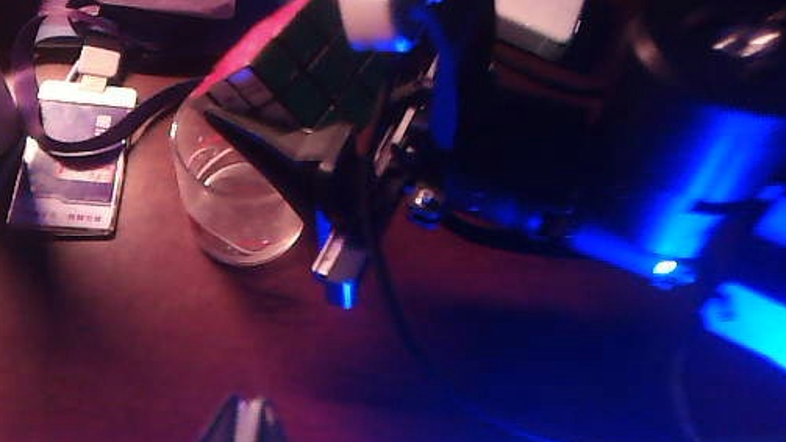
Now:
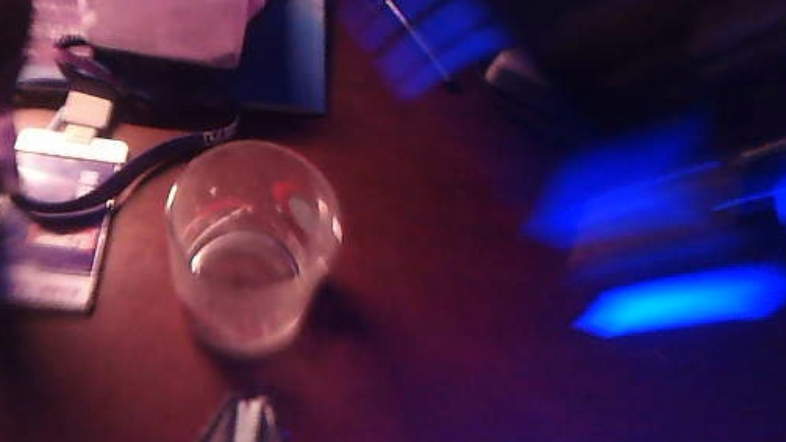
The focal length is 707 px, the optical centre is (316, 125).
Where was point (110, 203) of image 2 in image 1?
[124, 143]
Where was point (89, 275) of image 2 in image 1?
[110, 204]
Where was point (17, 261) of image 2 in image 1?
[46, 195]
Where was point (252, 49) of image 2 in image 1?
[246, 0]
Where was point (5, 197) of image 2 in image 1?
[32, 140]
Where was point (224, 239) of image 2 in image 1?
[227, 170]
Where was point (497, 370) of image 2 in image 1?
[477, 272]
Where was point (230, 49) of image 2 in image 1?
[225, 0]
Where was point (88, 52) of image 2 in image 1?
[96, 10]
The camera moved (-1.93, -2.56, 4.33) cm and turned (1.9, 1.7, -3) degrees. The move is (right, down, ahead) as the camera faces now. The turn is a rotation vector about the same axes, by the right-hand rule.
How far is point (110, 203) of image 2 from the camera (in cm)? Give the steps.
Same point in image 1: (124, 143)
Lens distortion: small
With the camera's turn undone = (124, 143) rotated by (-1.9, -1.7, 3) degrees = (100, 156)
Disparity in y = 156 - 203 = -47 px
Pixels from centre = 156 - 125 = 31 px
Depth = (focal length * move down - pixels from centre * move ahead) / disparity = (707 * (-2.56) - 31 * 4.33) / (-47) = (-1809.92 - 134.23) / (-47) = -1944.15 / (-47) = 41.4 cm
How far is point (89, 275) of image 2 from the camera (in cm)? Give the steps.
Same point in image 1: (110, 204)
Lens distortion: small
With the camera's turn undone = (110, 204) rotated by (-1.9, -1.7, 3) degrees = (82, 217)
Disparity in y = 217 - 275 = -58 px
Pixels from centre = 217 - 125 = 92 px
Depth = (focal length * move down - pixels from centre * move ahead) / disparity = (707 * (-2.56) - 92 * 4.33) / (-58) = (-1809.92 - 398.36) / (-58) = -2208.28 / (-58) = 38.1 cm
